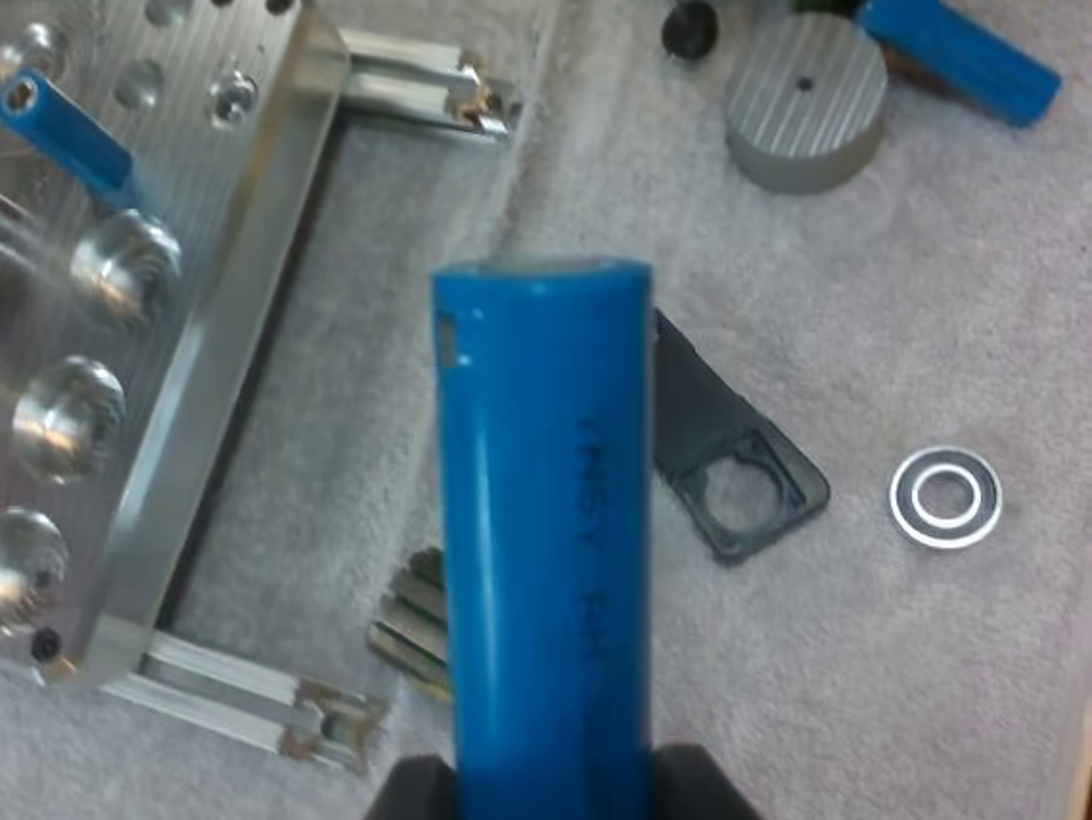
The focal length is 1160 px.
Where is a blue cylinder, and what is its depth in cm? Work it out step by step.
Pixel: (29, 104)
Edge pixels: (4, 83), (121, 184)
Size in the image = √((121 − 4)² + (184 − 83)²) = 155 px
Real size ≈ 4.6 cm
Distance from the camera = focal length × real size ÷ size in the image = 1160 × 4.6 ÷ 155 = 34.4 cm
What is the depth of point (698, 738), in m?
0.349
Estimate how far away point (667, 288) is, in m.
0.381
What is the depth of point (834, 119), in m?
0.350
